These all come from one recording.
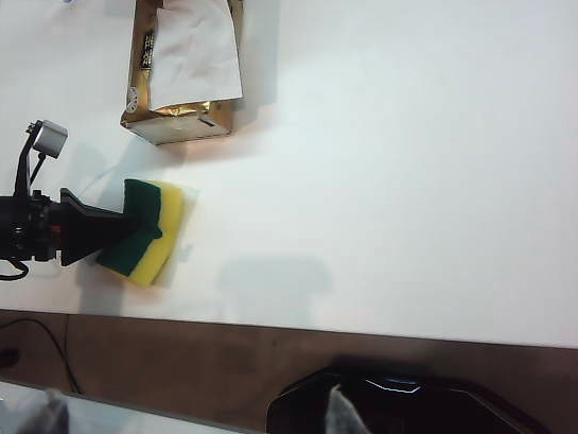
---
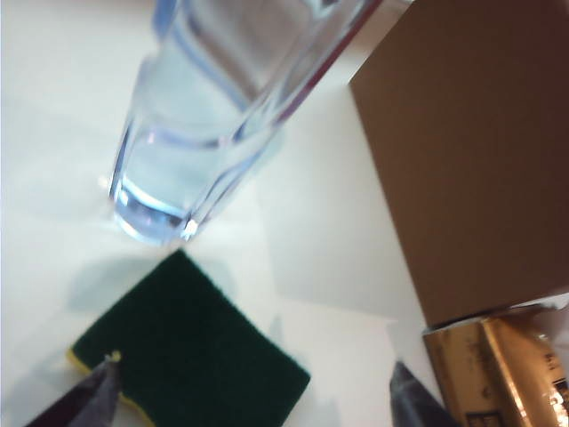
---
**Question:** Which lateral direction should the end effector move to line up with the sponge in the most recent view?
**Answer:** left

